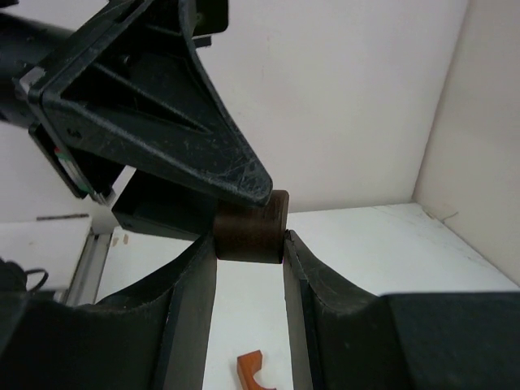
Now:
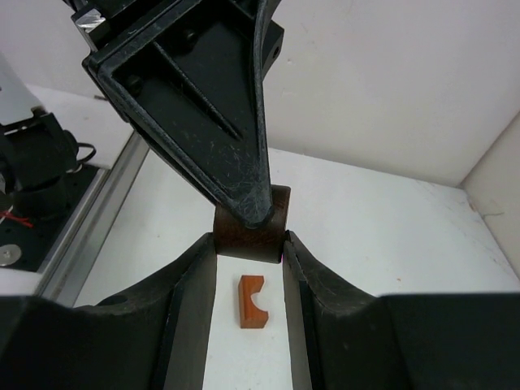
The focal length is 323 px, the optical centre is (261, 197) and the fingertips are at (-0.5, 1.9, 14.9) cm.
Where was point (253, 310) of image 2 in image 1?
[257, 388]
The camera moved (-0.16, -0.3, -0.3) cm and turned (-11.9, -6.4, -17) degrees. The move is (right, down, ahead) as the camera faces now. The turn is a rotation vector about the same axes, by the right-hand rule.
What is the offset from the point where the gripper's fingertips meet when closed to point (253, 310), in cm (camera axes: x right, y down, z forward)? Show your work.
Match in image 1: (257, 388)
Lens distortion: small
Corrected for the turn = (257, 388) rotated by (11.9, 6.4, 17) degrees = (250, 303)
Disparity in y = 303 - 310 = -7 px, too small to triangulate
Estimated depth ≈ 38.5 cm
Right of the camera = (x - centre x) × depth / focal length = (253 - 261) × 38.5 / 323 = -1.0 cm
Down from the camera = (y - centre y) × depth / focal length = (310 - 197) × 38.5 / 323 = 13.5 cm
Offset = (right, down, depth) - fingertips = (-1.0, 13.5, 38.5) - (-0.5, 1.9, 14.9) = (-0.5, 11.6, 23.6) cm
Would closing now pinch that exact spot? no
